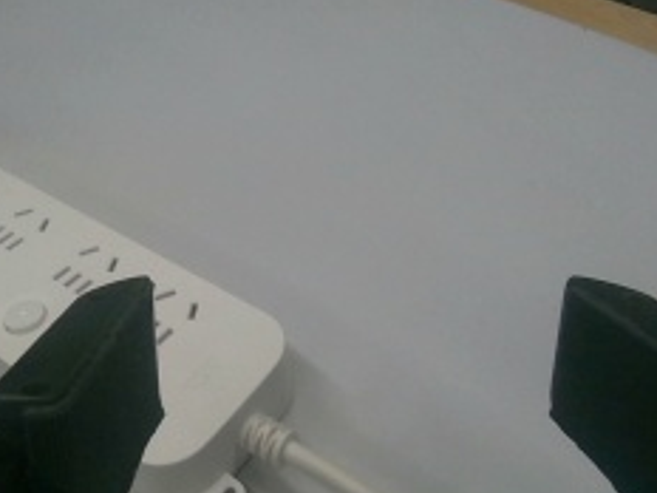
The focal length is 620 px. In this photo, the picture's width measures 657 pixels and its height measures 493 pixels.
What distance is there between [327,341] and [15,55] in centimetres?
33.1

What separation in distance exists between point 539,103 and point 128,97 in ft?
0.826

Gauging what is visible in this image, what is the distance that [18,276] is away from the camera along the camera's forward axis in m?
0.232

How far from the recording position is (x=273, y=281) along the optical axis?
0.274 metres

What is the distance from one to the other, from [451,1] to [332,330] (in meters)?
0.333

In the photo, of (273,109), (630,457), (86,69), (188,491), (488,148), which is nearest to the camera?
(630,457)

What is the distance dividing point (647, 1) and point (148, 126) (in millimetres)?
1970

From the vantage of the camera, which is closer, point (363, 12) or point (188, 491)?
point (188, 491)

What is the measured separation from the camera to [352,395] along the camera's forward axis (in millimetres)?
233

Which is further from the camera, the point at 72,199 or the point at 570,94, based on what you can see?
the point at 570,94

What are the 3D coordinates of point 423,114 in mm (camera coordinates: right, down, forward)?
(55, -77, 372)

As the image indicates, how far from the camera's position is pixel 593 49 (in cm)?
43.0

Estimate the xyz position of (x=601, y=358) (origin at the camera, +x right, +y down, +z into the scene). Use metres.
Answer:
(0.039, 0.016, 0.089)

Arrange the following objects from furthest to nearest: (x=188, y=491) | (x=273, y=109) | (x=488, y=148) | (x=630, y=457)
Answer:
(x=273, y=109) → (x=488, y=148) → (x=188, y=491) → (x=630, y=457)

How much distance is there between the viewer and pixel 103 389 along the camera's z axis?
7.5 cm

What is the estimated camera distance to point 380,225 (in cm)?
30.2

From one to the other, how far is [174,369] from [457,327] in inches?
4.67

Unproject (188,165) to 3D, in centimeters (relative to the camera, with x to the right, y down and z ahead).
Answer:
(-7.7, -4.4, 33.4)

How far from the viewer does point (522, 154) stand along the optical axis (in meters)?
0.345

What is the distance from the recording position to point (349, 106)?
1.243 ft

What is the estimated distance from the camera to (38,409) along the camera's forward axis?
0.209 feet

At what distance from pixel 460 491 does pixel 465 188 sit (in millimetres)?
164

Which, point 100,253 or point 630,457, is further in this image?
point 100,253
